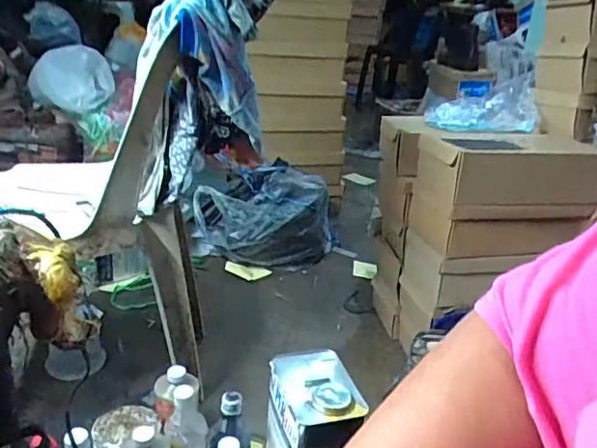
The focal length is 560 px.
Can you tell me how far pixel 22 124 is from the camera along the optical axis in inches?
64.24

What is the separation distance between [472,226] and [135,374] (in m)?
0.745

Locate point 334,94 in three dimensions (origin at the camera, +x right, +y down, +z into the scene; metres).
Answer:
(0.121, -0.433, 1.859)

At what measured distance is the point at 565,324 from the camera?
25.7cm

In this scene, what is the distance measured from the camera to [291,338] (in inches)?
53.16

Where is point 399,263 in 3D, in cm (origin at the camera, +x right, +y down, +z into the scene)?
(22.7, 8.8, 125.4)

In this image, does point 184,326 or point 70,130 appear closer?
point 184,326

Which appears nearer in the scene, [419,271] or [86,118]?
[419,271]

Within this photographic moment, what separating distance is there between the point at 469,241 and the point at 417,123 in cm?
34.7

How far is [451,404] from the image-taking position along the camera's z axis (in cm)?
27.9

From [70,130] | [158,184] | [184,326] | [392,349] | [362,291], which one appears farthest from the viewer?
[70,130]

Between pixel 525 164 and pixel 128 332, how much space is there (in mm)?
900

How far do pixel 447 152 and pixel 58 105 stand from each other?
117.5cm

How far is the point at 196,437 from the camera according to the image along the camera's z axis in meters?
0.870

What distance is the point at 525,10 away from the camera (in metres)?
2.532

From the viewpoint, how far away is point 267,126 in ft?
5.793

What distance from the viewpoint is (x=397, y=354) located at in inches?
50.18

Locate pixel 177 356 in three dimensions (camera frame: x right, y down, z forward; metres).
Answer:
(-0.218, 0.239, 1.002)

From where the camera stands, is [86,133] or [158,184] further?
[86,133]

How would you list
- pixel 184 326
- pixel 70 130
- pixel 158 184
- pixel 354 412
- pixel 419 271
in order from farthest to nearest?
pixel 70 130
pixel 419 271
pixel 184 326
pixel 158 184
pixel 354 412

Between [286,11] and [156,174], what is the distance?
3.381 ft

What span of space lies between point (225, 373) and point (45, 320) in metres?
0.765

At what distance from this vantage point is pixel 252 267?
5.191ft
